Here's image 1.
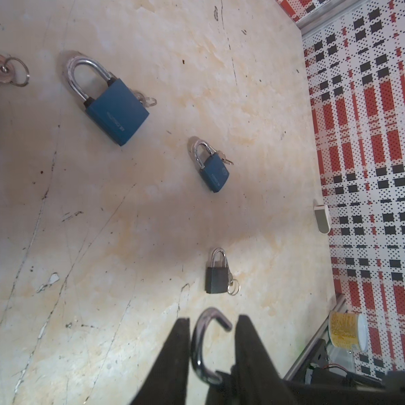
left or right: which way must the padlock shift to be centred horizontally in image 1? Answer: right
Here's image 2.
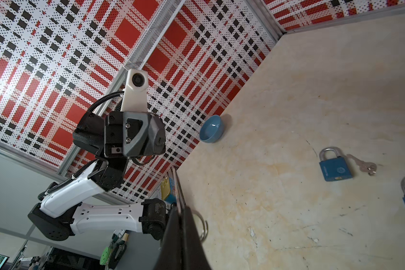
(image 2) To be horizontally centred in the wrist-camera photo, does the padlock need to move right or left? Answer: left
